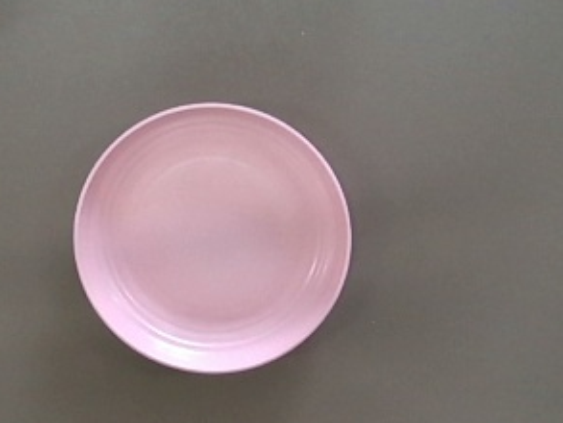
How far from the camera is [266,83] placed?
1.756 ft

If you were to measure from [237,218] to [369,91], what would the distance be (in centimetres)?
13.2

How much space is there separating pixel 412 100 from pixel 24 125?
0.282m

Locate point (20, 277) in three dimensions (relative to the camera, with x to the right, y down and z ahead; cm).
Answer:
(-19.8, 5.0, 55.0)

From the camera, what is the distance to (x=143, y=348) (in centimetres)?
54.0

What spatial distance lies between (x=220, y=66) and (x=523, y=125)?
0.729ft

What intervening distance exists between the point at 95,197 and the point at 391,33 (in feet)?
0.787

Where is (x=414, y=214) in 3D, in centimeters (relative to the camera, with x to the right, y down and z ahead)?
(9.6, 0.2, 55.9)

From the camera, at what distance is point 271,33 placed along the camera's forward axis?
0.529 m

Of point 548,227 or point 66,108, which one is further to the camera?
point 548,227

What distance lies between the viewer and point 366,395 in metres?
0.582

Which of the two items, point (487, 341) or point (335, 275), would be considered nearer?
point (335, 275)

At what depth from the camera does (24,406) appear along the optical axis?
568mm

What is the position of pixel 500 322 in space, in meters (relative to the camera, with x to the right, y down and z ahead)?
(0.163, 0.083, 0.577)

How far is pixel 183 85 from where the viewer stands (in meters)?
0.532

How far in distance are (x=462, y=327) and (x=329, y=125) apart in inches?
7.23

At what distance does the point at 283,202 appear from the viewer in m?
0.545

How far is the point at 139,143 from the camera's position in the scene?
522 millimetres

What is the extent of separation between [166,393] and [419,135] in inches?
10.75

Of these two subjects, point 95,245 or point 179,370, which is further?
point 179,370

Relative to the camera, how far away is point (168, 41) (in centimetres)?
52.5
